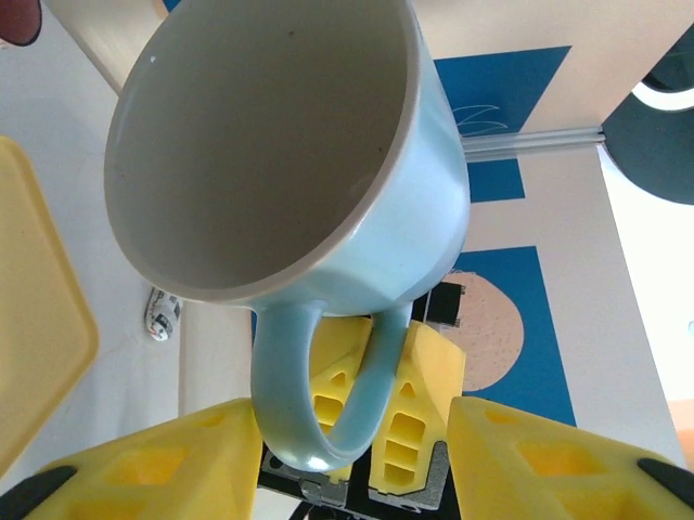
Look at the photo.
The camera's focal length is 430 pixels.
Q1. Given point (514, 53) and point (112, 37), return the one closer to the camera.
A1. point (112, 37)

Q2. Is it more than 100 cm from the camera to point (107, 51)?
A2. no

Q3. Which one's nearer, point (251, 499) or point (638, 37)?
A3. point (251, 499)

